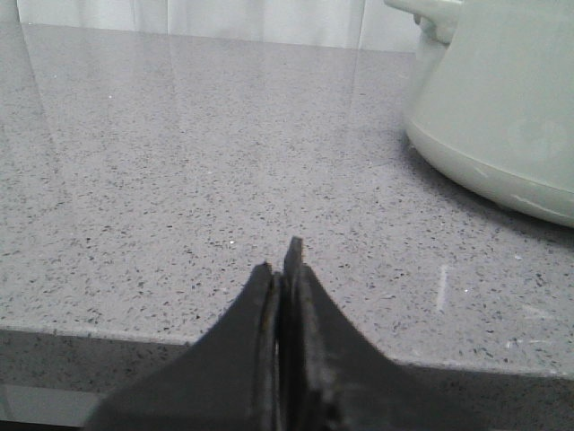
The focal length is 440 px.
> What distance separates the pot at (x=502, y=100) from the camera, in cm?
24.7 centimetres
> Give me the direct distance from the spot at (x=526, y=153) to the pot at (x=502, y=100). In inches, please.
1.3 inches
